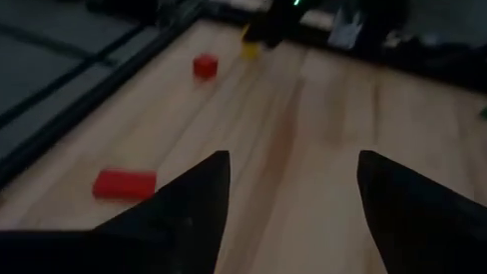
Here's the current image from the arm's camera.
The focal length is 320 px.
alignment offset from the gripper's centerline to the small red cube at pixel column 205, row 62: 0.115 metres to the left, then 0.048 metres down
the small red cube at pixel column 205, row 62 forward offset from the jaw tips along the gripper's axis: 0.425 metres
